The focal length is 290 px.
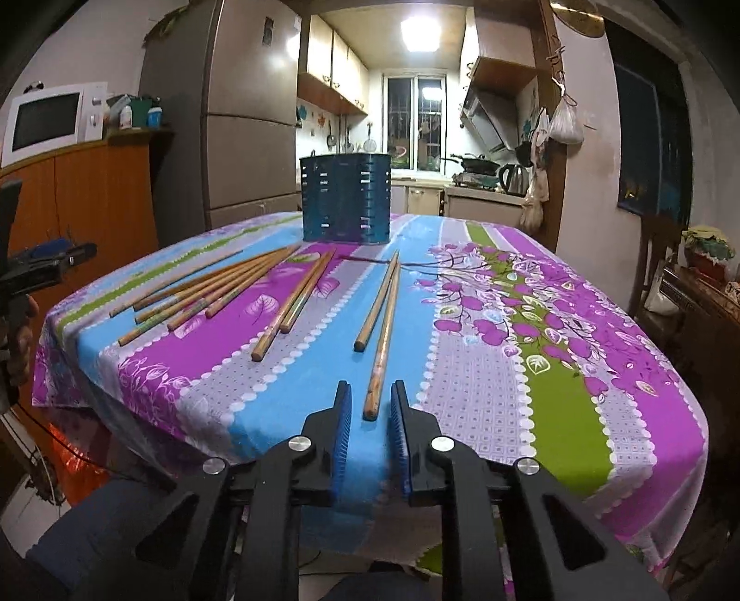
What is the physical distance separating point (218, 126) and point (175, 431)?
3.305ft

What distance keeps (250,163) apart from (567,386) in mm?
1162

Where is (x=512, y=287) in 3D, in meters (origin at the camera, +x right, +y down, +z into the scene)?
(0.147, -0.028, 0.266)

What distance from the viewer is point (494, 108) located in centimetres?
157.2

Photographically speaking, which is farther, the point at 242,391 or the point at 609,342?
the point at 609,342

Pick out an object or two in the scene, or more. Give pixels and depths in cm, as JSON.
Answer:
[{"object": "table", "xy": [555, 370], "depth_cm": 14.6}]

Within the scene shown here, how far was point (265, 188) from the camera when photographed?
3.442ft

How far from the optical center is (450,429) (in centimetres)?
11.5

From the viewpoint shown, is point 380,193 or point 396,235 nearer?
point 380,193

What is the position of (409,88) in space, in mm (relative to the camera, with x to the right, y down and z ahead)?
(498, -2805, 2668)

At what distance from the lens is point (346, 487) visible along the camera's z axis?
99 mm

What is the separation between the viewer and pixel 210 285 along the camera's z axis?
264 mm

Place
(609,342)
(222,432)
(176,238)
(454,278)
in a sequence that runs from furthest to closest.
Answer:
1. (176,238)
2. (454,278)
3. (609,342)
4. (222,432)

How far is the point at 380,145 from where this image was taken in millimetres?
3055

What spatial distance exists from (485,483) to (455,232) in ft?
1.756

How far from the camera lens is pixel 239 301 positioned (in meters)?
0.239

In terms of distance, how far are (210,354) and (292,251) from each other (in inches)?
9.77

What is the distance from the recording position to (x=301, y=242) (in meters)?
0.445
